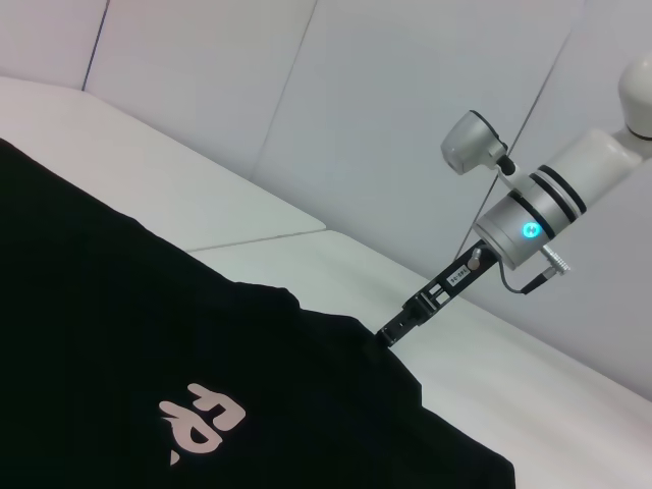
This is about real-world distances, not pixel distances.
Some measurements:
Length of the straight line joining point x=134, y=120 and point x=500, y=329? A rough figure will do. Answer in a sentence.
Measured point to point, point x=134, y=120 and point x=500, y=329 are 713 mm apart.
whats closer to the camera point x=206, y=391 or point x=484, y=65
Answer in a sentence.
Between point x=484, y=65 and point x=206, y=391, the nearer to the camera turns out to be point x=206, y=391.
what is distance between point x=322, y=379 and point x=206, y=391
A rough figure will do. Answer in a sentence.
The direct distance between point x=322, y=379 and point x=206, y=391 works out to 109 mm.
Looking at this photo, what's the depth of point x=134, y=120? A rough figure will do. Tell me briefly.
Point x=134, y=120 appears at a camera distance of 1107 mm.
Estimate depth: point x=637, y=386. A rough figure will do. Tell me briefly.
In camera coordinates, point x=637, y=386 has a depth of 848 mm.
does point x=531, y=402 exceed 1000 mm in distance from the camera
no
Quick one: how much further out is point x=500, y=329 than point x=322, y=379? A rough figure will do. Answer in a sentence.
The depth of point x=500, y=329 exceeds that of point x=322, y=379 by 344 mm.
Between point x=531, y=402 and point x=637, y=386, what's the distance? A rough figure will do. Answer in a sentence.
The actual distance between point x=531, y=402 and point x=637, y=386 is close to 284 mm.
